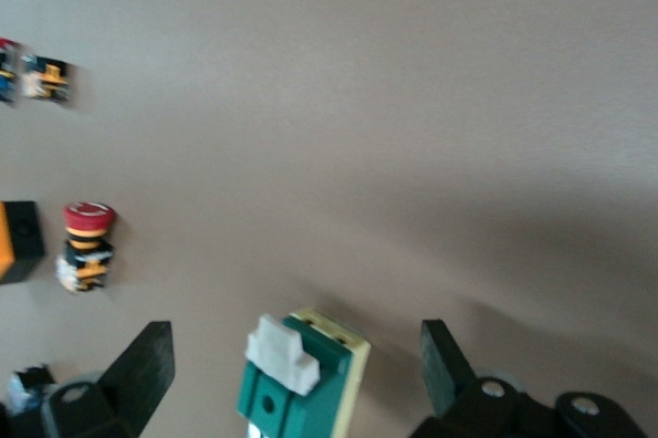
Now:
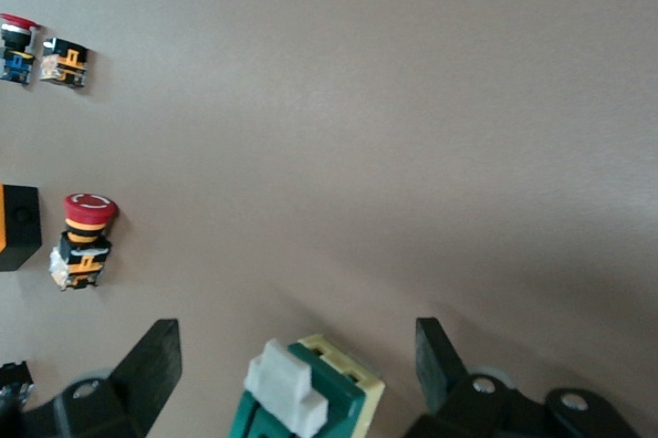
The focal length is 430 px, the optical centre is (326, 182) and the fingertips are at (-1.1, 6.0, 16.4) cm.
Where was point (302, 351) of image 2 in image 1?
[295, 323]
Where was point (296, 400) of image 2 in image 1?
[291, 363]
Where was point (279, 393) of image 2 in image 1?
[275, 358]
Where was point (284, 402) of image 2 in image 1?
[281, 365]
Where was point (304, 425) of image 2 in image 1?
[300, 383]
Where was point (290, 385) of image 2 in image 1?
[284, 351]
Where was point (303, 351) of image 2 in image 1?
[296, 322]
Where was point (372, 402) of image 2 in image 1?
[359, 359]
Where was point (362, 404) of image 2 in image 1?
[349, 361]
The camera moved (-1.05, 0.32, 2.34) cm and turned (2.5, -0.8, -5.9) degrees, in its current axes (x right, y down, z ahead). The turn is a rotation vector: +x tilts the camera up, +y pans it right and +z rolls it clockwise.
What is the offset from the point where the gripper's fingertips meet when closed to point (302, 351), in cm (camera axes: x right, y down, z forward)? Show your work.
Match in image 1: (295, 323)
Lens distortion: small
With the camera's turn undone = (295, 323) rotated by (-2.5, 0.8, 5.9) degrees = (285, 340)
Disparity in x = 285 - 302 = -17 px
Pixels from centre = 285 - 326 = -41 px
Depth = (focal length × move right - pixels from centre × move ahead) / disparity = (430 × (-1.05) - (-41) × 2.34) / (-17) = (-451.5 - (-95.94)) / (-17) = -355.56 / (-17) = 20.9 cm
Right of the camera = (x - centre x) × depth / focal length = (302 - 326) × 20.9 / 430 = -1.2 cm
Down from the camera = (y - centre y) × depth / focal length = (351 - 182) × 20.9 / 430 = 8.2 cm
Offset = (right, down, depth) - fingertips = (-1.2, 8.2, 20.9) - (-1.1, 6.0, 16.4) = (-0.1, 2.2, 4.5) cm
Between the fingers? no
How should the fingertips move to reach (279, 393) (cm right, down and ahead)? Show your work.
Match in image 1: (275, 358)
Lens distortion: small
With the camera's turn undone = (275, 358) rotated by (-2.5, 0.8, 5.9) degrees = (261, 374)
Disparity in y = 374 - 393 = -19 px
Pixels from centre = 374 - 182 = 192 px
Depth = (focal length × move down - pixels from centre × move ahead) / disparity = (430 × 0.32 - 192 × 2.34) / (-19) = (137.6 - 449.28) / (-19) = -311.68 / (-19) = 16.4 cm
Right of the camera = (x - centre x) × depth / focal length = (279 - 326) × 16.4 / 430 = -1.8 cm
Down from the camera = (y - centre y) × depth / focal length = (393 - 182) × 16.4 / 430 = 8.0 cm
Offset = (right, down, depth) - fingertips = (-1.8, 8.0, 16.4) - (-1.1, 6.0, 16.4) = (-0.7, 2.0, 0.0) cm
Between the fingers? no
